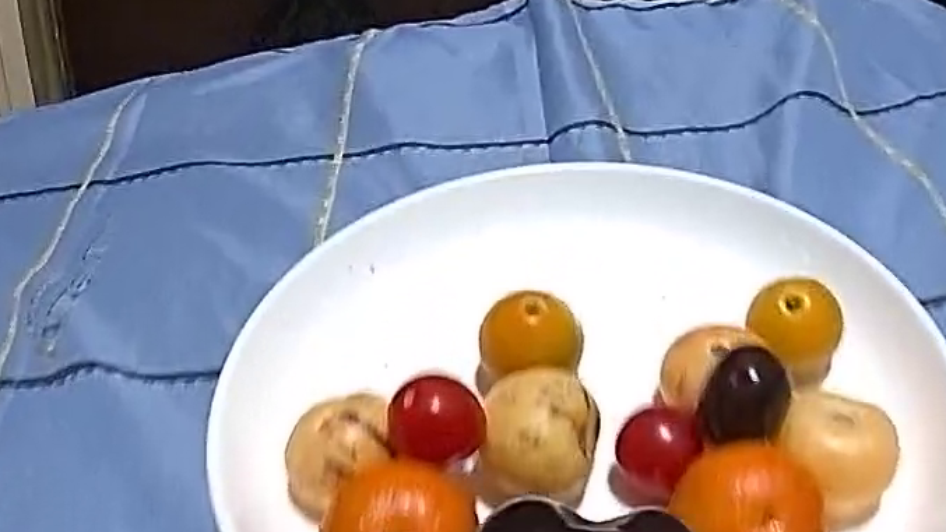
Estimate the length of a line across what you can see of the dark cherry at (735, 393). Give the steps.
True span ≈ 2.7 cm
Edges: (702, 397), (790, 388)
Apparent span = √((790 - 702)² + (397 - 388)²) = 88 px
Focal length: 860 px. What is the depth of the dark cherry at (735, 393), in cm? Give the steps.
Distance = focal length · true span / apparent span = 860 · 2.7 / 88 = 26.4 cm
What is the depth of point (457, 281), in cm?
35.3
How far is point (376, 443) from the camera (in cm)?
25.1
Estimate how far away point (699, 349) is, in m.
0.289
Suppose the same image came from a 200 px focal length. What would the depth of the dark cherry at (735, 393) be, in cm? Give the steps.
Distance = focal length · true span / apparent span = 200 · 2.7 / 88 = 6.1 cm
